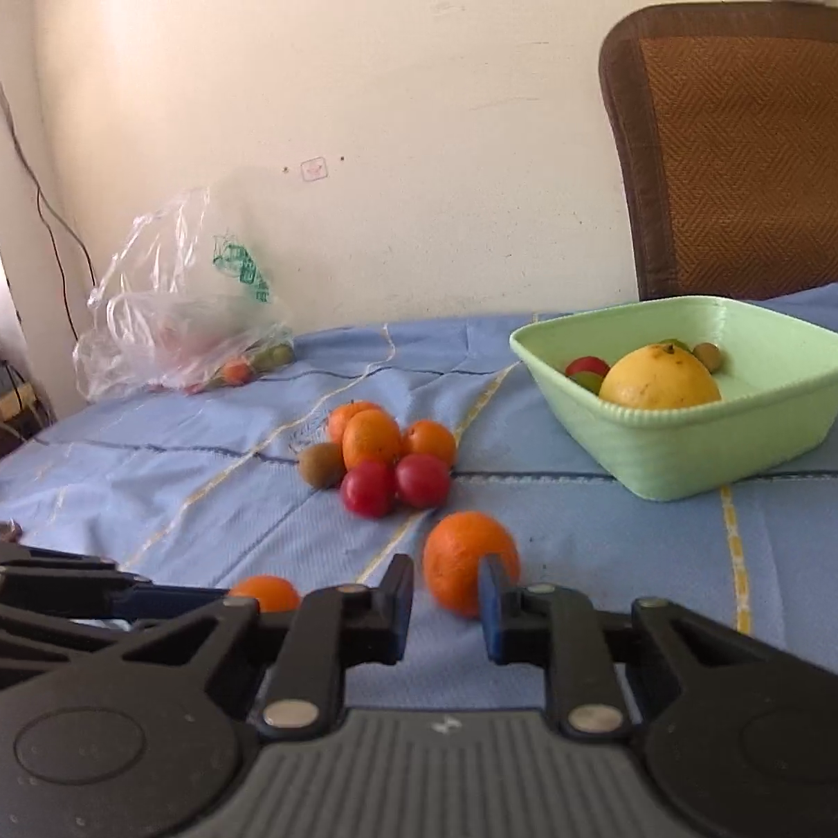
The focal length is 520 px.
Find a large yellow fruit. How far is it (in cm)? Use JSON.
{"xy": [660, 376], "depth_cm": 21.9}
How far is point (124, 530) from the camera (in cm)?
30.1
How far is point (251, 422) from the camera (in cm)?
42.0
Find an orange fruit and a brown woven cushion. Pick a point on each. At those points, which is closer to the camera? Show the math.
Orange fruit: pixel (425, 435), depth ≈ 27.6 cm
Brown woven cushion: pixel (783, 160), depth ≈ 31.1 cm
Depths: 27.6 < 31.1
Closer to the camera: orange fruit
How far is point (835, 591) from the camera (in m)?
0.148
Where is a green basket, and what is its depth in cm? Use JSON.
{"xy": [706, 439], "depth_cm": 19.5}
